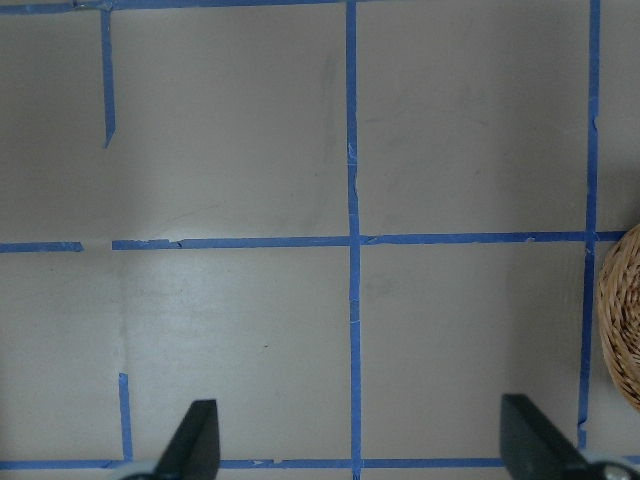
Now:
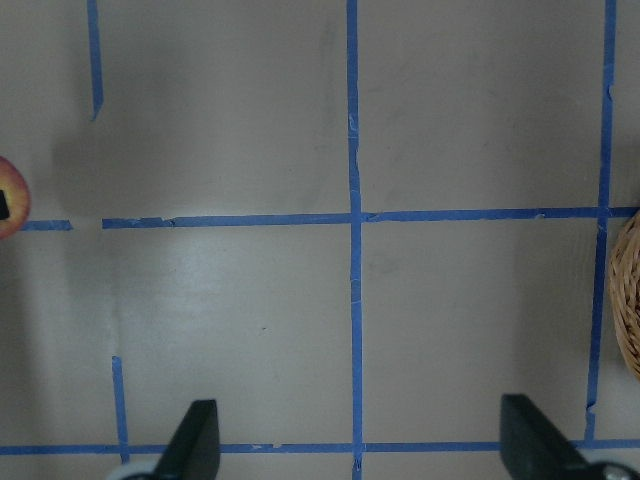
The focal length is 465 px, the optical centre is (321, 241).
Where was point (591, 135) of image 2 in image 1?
[578, 163]
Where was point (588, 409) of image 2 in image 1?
[579, 426]
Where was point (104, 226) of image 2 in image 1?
[114, 248]
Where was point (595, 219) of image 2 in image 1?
[583, 243]
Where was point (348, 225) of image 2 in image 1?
[347, 247]
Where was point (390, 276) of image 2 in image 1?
[387, 296]
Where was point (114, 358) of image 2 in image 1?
[121, 375]
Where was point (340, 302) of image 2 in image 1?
[339, 321]
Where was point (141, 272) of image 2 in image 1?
[148, 292]
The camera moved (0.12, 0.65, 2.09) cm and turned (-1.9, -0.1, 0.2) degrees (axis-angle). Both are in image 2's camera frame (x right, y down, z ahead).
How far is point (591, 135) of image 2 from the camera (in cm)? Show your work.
In image 1: (578, 163)
Lens distortion: small
With the camera's turn undone = (578, 163) rotated by (1.9, 0.1, -0.2) degrees = (580, 146)
Shift in x = 580 - 591 = -11 px
Pixels from centre = 580 - 321 = 259 px
Depth = (focal length * move right - pixels from centre * move ahead) / shift = (465 * 0.12 - 259 * 2.09) / (-11) = (55.8 - 541.31) / (-11) = -485.51 / (-11) = 44.1 cm
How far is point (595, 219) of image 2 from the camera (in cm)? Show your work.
In image 1: (583, 243)
Lens distortion: small
With the camera's turn undone = (583, 243) rotated by (1.9, 0.1, -0.2) degrees = (584, 227)
Shift in x = 584 - 595 = -11 px
Pixels from centre = 584 - 321 = 263 px
Depth = (focal length * move right - pixels from centre * move ahead) / shift = (465 * 0.12 - 263 * 2.09) / (-11) = (55.8 - 549.67) / (-11) = -493.87 / (-11) = 44.9 cm
